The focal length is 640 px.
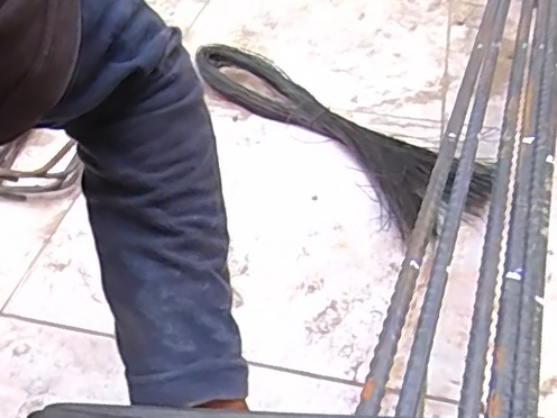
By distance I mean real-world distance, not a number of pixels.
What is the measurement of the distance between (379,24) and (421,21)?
69mm

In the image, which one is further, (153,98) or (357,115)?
(357,115)

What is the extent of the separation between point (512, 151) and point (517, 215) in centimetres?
6.9

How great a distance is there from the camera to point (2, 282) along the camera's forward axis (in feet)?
2.129

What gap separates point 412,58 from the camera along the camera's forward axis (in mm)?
950

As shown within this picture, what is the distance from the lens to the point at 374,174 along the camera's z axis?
2.371 ft

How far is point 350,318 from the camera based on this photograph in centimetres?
60.5

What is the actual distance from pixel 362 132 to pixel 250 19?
0.390 metres

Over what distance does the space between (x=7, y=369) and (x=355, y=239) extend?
35.8 cm

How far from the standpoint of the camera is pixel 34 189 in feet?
2.373

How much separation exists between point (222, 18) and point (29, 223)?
535mm

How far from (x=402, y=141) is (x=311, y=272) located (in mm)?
232

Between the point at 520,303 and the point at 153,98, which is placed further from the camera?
the point at 520,303

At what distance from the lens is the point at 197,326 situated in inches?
12.38

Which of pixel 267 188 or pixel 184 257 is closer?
pixel 184 257

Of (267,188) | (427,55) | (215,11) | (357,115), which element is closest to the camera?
(267,188)

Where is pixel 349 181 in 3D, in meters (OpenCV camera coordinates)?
(0.081, -0.031, 0.726)

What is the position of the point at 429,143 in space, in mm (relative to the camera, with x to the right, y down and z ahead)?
(180, -78, 765)

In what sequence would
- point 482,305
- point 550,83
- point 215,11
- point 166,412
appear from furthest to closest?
point 215,11 → point 550,83 → point 482,305 → point 166,412

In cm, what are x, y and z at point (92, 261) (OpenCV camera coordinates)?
(-19.1, 5.4, 65.5)

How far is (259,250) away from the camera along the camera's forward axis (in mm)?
662

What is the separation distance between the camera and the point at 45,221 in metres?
0.709

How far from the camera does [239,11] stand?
43.76 inches
